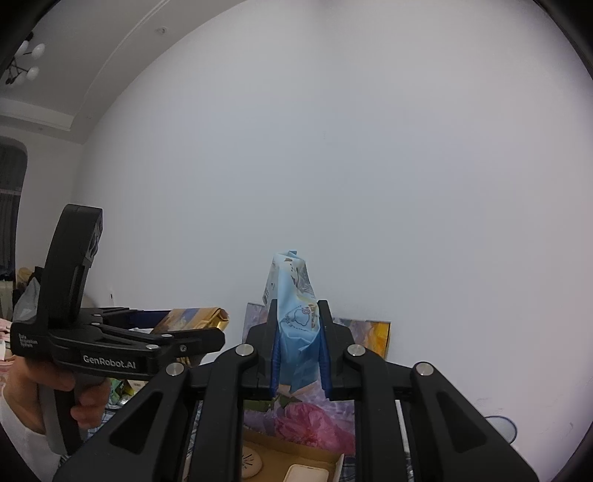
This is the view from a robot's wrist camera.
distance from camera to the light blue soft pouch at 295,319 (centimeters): 10.3
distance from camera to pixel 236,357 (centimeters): 7.1
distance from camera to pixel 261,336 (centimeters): 8.9
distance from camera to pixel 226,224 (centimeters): 52.9
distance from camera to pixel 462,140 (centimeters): 32.9
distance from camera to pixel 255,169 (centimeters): 50.9
